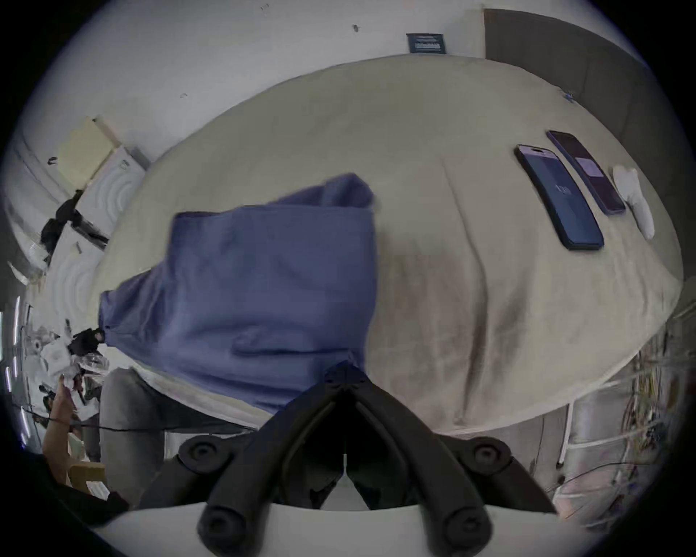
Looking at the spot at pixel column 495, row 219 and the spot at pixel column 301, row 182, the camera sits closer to the spot at pixel column 495, row 219.
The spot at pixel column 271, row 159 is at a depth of 10.1 inches.
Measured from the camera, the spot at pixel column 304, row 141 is 10.1 inches away.
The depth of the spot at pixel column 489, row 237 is 5.5 inches.
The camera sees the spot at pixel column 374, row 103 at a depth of 10.5 inches.
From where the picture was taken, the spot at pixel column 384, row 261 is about 6.4 inches away.
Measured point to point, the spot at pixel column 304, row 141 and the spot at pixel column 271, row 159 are 2.2 inches apart.
